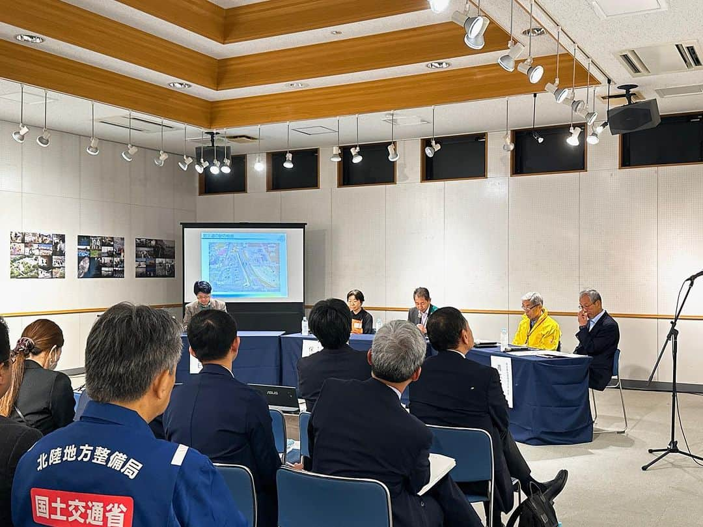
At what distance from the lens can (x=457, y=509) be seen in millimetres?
2678

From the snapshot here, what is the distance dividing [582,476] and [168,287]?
765 centimetres

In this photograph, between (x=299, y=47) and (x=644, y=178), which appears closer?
(x=299, y=47)

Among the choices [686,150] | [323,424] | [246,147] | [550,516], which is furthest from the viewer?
[246,147]

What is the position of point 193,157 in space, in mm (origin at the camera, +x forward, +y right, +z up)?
(11344, -2577, 1732)

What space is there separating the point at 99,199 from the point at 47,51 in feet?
12.0

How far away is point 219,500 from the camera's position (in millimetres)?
1384

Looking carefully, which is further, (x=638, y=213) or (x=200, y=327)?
(x=638, y=213)

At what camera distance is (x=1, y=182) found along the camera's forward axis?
28.2 ft

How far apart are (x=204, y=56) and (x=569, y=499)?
5574 millimetres

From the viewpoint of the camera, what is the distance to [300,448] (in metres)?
3.68

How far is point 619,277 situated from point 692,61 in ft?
11.6

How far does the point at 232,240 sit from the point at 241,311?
106 centimetres

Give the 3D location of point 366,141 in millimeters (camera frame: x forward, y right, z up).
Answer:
(10125, 223, 1784)

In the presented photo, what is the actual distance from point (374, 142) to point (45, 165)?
4.54 m

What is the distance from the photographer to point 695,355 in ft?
27.2

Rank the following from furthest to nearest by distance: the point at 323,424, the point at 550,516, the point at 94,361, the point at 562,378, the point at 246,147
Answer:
the point at 246,147
the point at 562,378
the point at 550,516
the point at 323,424
the point at 94,361

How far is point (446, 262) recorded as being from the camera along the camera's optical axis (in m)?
9.73

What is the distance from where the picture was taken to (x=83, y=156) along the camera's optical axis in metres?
9.66

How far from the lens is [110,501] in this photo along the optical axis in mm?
1300

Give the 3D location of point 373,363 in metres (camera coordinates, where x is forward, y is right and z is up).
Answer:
(2.74, 0.09, -0.39)

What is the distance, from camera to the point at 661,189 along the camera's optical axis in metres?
8.45

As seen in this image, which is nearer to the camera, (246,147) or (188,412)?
(188,412)
